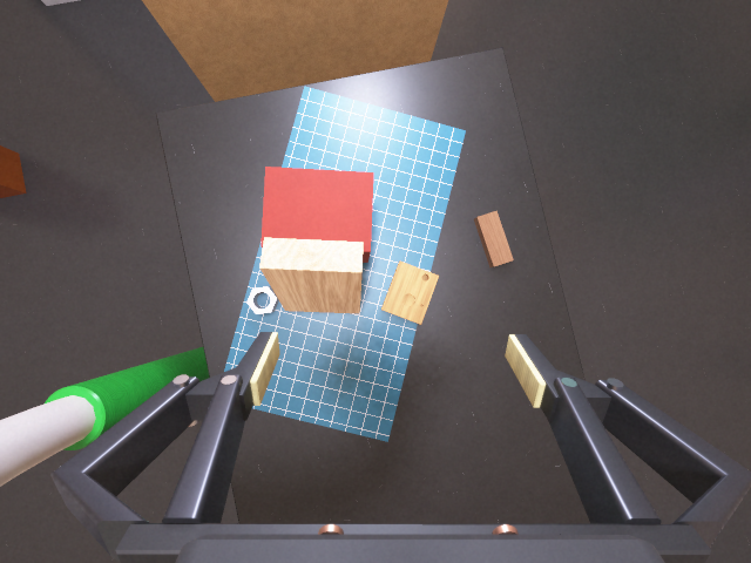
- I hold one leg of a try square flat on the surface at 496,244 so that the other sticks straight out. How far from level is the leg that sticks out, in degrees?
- approximately 90 degrees
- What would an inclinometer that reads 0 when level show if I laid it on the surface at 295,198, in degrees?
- approximately 0 degrees
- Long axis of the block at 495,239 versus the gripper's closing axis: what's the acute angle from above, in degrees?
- approximately 71 degrees
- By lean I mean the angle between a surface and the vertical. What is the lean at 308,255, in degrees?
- approximately 72 degrees
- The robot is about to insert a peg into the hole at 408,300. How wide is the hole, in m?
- approximately 0.02 metres
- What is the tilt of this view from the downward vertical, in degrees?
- approximately 4 degrees
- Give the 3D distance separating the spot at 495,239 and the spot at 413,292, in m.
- approximately 0.15 metres
